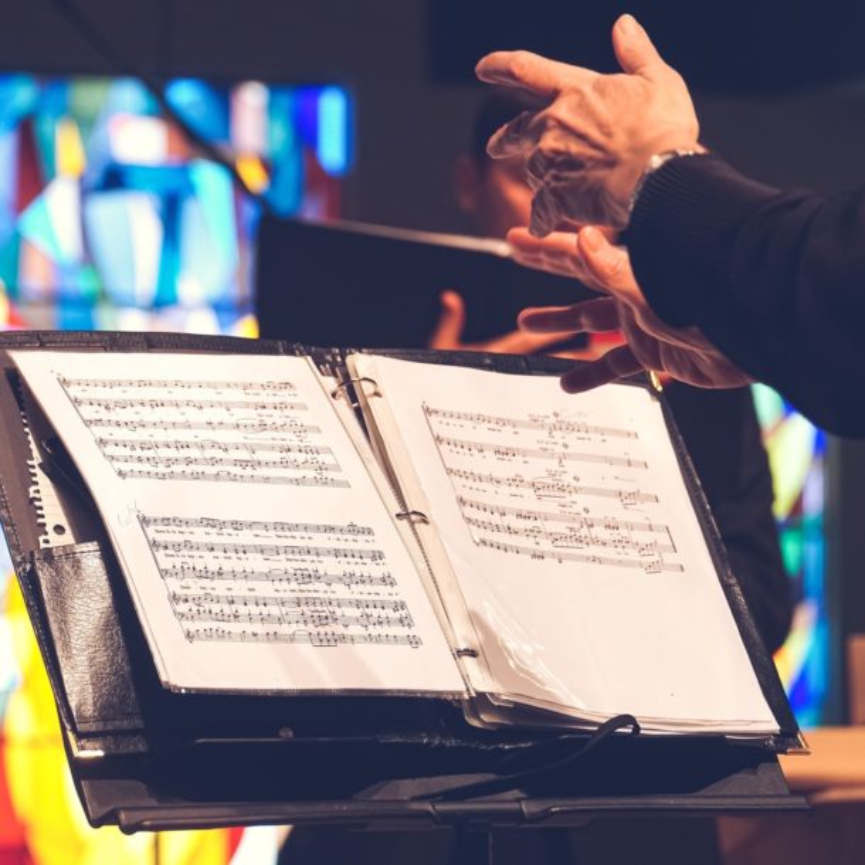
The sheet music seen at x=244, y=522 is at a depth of 1.43 m.
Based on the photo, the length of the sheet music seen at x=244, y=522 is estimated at 0.31 m.
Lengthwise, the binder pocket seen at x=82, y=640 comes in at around 0.13 m.
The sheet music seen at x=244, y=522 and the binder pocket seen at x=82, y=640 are 0.12 m apart.
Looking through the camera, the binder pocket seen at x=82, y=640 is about 1.42 m away.
